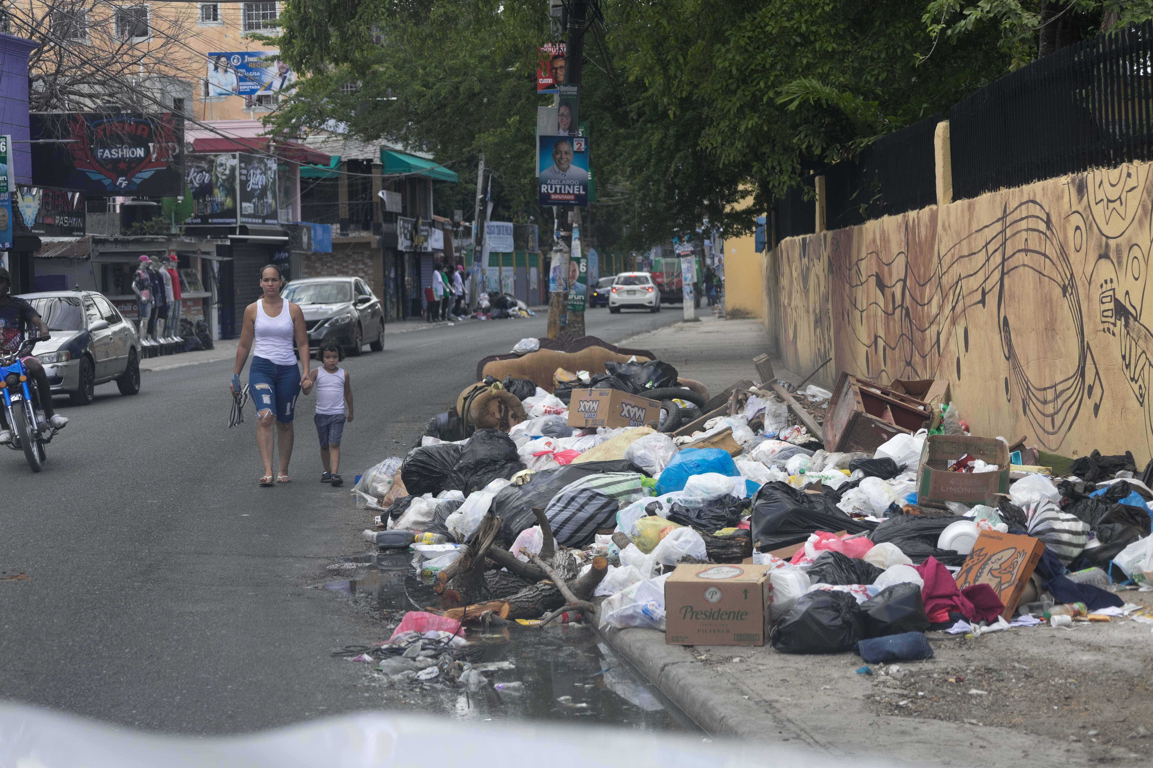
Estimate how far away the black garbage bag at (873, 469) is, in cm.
1617.2
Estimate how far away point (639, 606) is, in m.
11.312
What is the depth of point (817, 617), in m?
10.086
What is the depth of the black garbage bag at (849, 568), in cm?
1142.2
